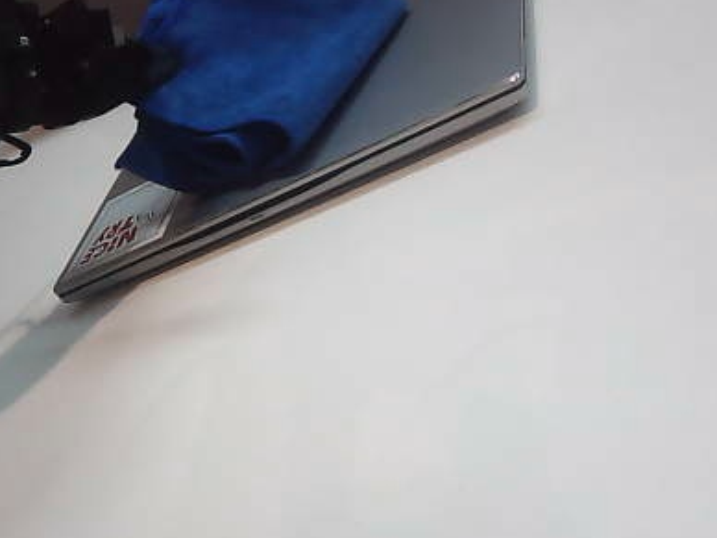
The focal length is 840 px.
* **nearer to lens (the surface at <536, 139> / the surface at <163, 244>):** the surface at <536, 139>
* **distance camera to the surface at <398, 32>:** 53.5 cm
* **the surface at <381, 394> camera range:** 31.2 cm
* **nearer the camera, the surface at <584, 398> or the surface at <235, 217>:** the surface at <584, 398>
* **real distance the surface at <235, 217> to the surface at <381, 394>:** 18.9 cm
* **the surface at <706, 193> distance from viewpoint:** 30.5 cm
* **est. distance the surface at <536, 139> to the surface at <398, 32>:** 17.9 cm
